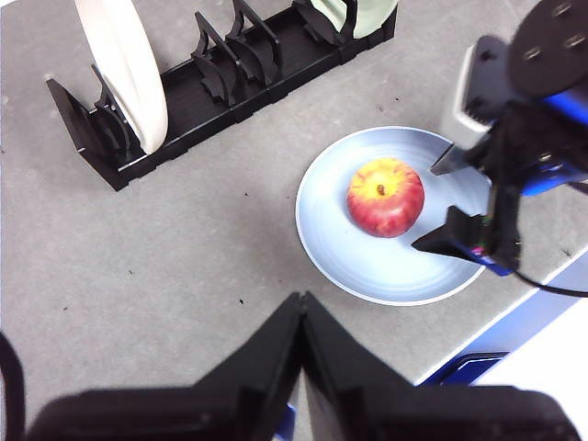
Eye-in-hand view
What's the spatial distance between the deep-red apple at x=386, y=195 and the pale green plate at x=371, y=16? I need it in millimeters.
Approximately 235 millimeters
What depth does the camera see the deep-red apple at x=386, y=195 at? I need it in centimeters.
Approximately 40.4 centimeters
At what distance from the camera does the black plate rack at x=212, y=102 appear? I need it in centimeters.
Approximately 52.5 centimeters
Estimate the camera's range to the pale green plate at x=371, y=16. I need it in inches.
Approximately 19.5 inches
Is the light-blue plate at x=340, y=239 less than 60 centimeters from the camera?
Yes
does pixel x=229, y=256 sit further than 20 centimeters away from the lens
Yes
